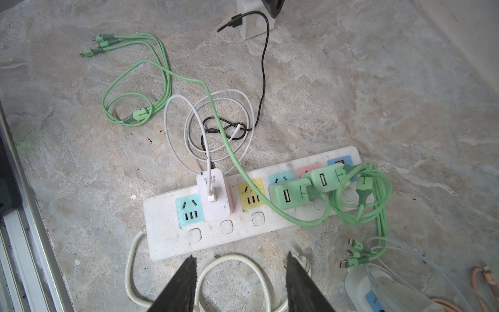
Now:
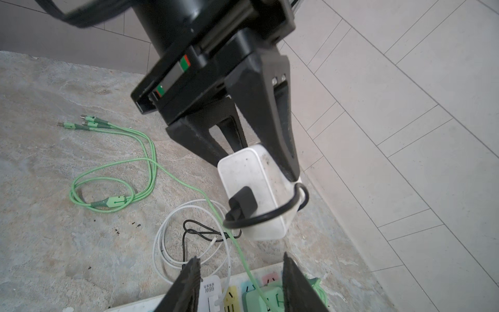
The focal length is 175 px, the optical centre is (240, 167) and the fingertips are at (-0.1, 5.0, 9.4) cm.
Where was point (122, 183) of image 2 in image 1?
[141, 96]
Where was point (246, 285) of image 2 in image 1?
[275, 177]
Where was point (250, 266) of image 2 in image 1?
[288, 158]
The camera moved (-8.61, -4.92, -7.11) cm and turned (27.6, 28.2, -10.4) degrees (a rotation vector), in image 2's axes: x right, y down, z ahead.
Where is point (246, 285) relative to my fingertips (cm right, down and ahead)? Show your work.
Match in image 1: (275, 177)
Lens distortion: small
Corrected for the turn = (275, 177) rotated by (-27.6, -28.2, 10.4) degrees = (172, 274)
Disparity in x = 172 − 246 = -74 px
Pixels from centre = 172 − 240 = -68 px
Depth = (focal length × move right − pixels from centre × move ahead) / disparity = (175 × (-8.61) − (-68) × (-7.11)) / (-74) = (-1506.75 − 483.48) / (-74) = -1990.23 / (-74) = 26.9 cm
Right of the camera ≈ 1.0 cm
Down from the camera ≈ 16.9 cm
Offset = (right, down, depth) − fingertips = (1.0, 16.9, 26.9) − (-0.1, 5.0, 9.4) = (1.1, 11.9, 17.5) cm
Would the fingertips close on that exact spot? no
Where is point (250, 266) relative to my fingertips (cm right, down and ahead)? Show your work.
Match in image 1: (288, 158)
Lens distortion: small
Corrected for the turn = (288, 158) rotated by (-27.6, -28.2, 10.4) degrees = (191, 250)
Disparity in x = 191 − 250 = -59 px
Pixels from centre = 191 − 240 = -49 px
Depth = (focal length × move right − pixels from centre × move ahead) / disparity = (175 × (-8.61) − (-49) × (-7.11)) / (-59) = (-1506.75 − 348.39) / (-59) = -1855.14 / (-59) = 31.4 cm
Right of the camera ≈ 1.9 cm
Down from the camera ≈ 16.4 cm
Offset = (right, down, depth) − fingertips = (1.9, 16.4, 31.4) − (-0.1, 5.0, 9.4) = (2.0, 11.4, 22.0) cm
Would the fingertips close on that exact spot? no
